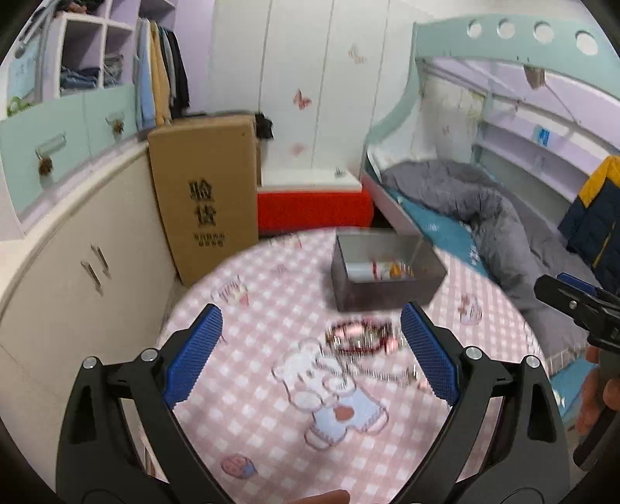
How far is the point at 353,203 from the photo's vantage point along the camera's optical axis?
150.1cm

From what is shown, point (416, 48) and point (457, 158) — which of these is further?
point (457, 158)

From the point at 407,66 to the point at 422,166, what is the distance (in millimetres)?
777

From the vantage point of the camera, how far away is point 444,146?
1.715m

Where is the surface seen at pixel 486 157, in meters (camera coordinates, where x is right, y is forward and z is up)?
(1.619, 1.687, 0.759)

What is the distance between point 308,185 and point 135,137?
1010 mm

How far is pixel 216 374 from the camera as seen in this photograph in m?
0.213

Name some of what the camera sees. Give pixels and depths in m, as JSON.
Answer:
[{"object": "round counter", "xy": [271, 302], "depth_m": 0.304}]

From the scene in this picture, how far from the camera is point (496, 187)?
4.006 feet

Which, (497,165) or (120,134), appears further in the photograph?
(497,165)

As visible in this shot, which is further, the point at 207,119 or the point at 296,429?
the point at 207,119

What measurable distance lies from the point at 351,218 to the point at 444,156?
1.087 meters

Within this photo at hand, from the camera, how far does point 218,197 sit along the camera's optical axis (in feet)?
3.074

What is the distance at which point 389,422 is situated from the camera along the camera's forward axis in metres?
0.181

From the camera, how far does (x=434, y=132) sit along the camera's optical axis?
64.14 inches

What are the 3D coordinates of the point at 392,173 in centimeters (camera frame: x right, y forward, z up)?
(50.2, 139.7, 40.9)

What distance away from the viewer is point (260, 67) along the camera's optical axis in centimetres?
119.1

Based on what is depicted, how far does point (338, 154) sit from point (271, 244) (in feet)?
4.655
